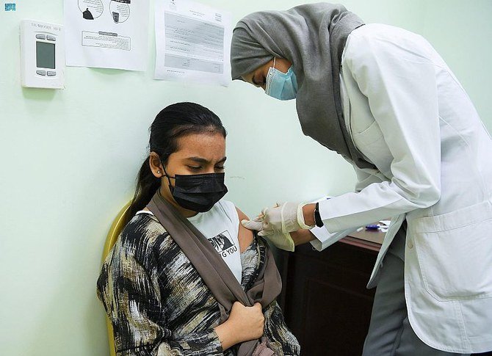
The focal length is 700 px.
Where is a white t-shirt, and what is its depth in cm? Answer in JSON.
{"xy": [220, 233], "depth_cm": 149.8}
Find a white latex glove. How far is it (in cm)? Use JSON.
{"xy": [283, 219], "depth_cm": 147.3}
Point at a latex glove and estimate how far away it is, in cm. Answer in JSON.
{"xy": [272, 238], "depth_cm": 162.8}
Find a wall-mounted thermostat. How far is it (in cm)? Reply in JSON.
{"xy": [42, 55], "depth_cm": 132.5}
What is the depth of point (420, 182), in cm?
129.4
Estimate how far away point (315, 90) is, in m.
1.363
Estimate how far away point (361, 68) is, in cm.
130.1
